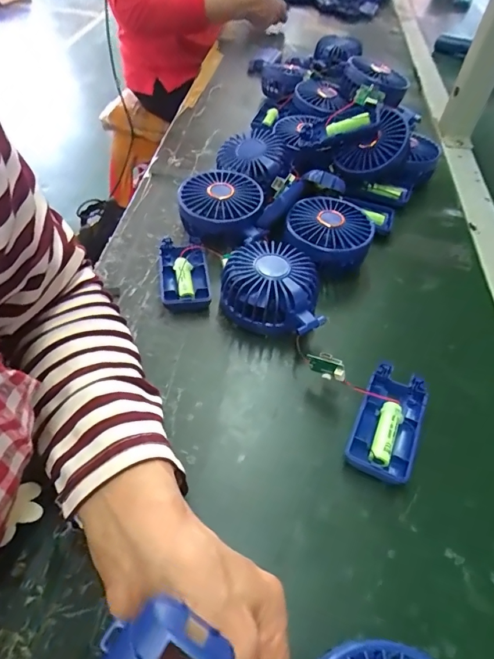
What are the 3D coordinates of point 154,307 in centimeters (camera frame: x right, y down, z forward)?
(-8.6, -2.0, 39.7)

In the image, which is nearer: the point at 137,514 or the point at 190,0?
the point at 137,514

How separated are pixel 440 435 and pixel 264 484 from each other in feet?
0.47

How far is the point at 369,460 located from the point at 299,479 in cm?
5.1

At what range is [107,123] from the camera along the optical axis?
104.8cm

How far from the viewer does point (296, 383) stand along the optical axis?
1.177 ft

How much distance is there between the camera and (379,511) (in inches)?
11.60

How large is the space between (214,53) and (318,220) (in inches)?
21.46

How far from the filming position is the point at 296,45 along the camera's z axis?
101.7 cm

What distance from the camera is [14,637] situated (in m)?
0.23

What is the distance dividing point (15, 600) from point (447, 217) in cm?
54.7

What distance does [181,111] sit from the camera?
64.3 centimetres

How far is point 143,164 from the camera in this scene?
3.510 feet

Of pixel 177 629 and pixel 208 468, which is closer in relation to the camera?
pixel 177 629

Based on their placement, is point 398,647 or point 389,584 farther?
point 389,584

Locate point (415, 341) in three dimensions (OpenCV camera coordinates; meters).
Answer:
(0.148, 0.011, 0.375)

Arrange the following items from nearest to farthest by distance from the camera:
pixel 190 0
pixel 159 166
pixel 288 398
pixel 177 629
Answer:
pixel 177 629, pixel 288 398, pixel 159 166, pixel 190 0

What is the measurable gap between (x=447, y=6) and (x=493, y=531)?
147.9 centimetres

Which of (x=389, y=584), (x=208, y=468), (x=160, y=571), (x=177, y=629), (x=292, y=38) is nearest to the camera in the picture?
(x=177, y=629)

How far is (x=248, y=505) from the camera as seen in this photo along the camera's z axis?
0.29 m

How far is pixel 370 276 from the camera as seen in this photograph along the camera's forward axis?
1.417ft

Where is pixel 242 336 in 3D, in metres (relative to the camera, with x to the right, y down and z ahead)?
(-0.004, 0.007, 0.389)

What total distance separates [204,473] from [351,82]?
1.749 ft
